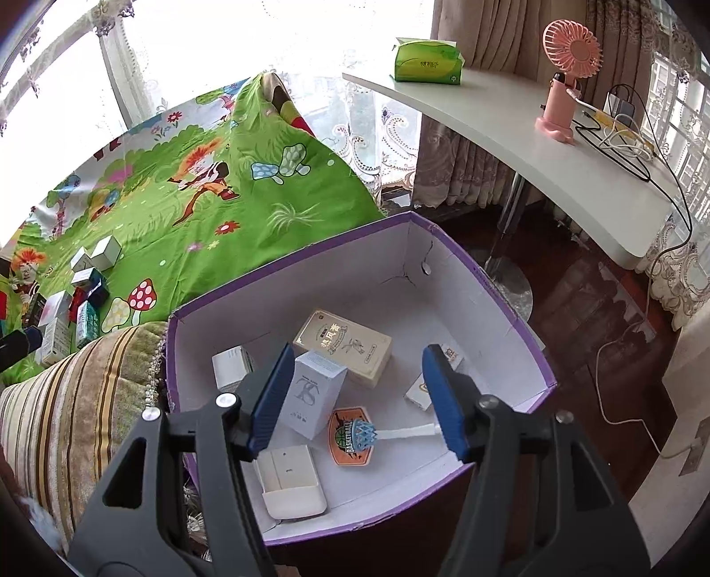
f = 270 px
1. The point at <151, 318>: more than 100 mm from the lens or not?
yes
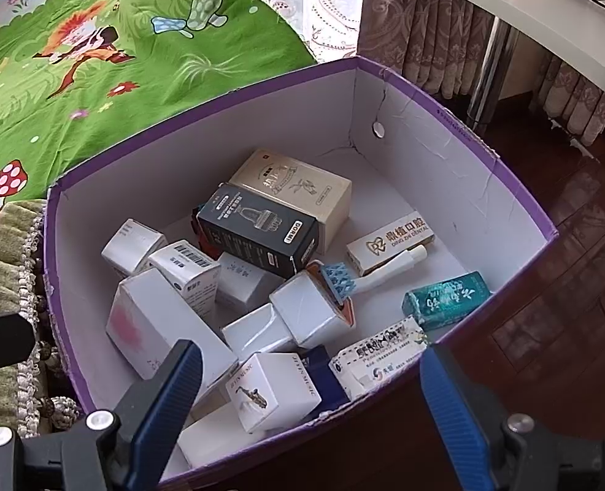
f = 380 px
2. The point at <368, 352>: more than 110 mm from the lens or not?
yes
